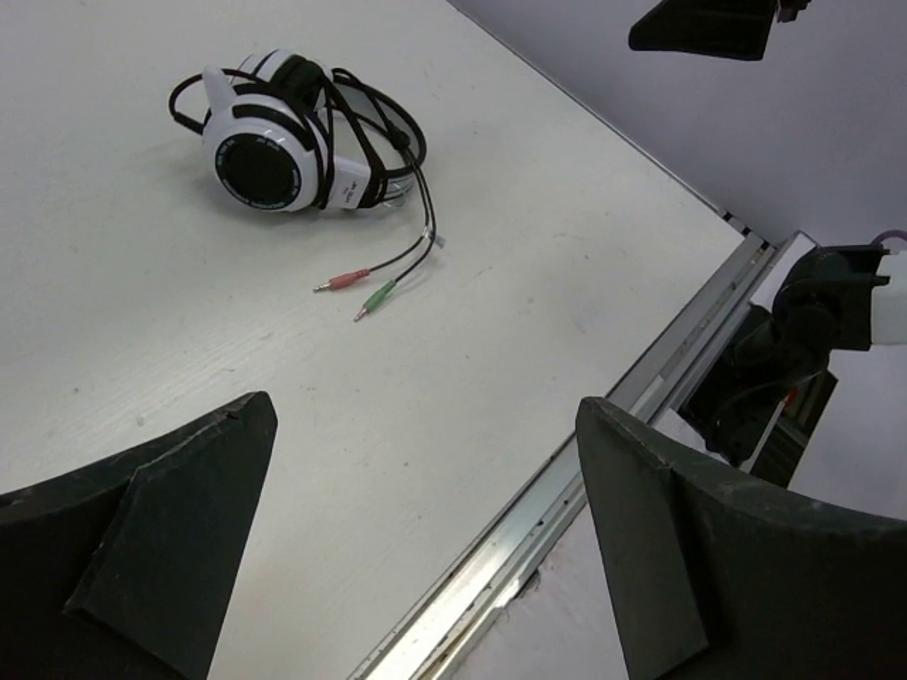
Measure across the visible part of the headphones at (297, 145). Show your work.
Real span ≈ 13.2 cm
Endpoints: (295, 54), (299, 208)
Span in the image = √((299 − 295)² + (208 − 54)²) = 154 px
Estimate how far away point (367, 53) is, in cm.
64.9
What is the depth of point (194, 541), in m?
0.106
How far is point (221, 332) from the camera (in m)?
0.403
